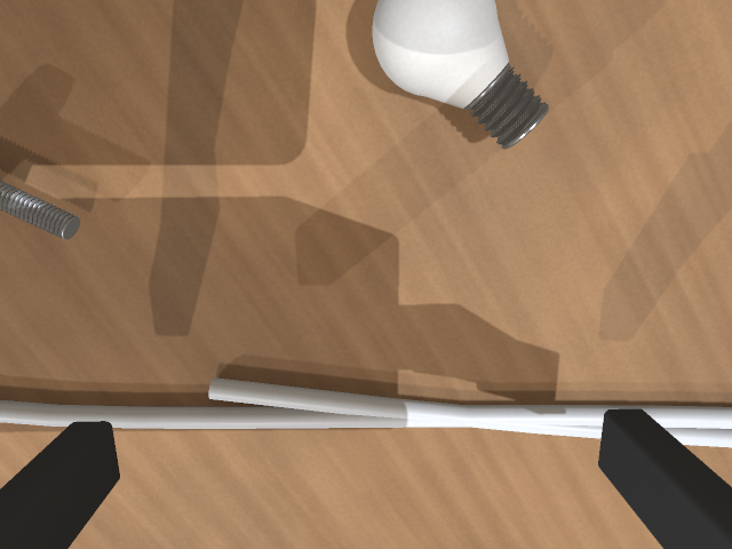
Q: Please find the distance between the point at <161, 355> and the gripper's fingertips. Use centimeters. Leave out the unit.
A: 5.8
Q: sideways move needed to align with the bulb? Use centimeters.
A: right: 1.7
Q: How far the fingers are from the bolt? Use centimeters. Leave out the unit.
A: 8.5
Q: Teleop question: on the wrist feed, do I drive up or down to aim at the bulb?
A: up
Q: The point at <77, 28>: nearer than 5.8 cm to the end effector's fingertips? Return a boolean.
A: False
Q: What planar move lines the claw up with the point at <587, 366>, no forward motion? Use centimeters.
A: right: 5.8, up: 0.6
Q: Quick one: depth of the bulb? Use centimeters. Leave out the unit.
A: 8.2
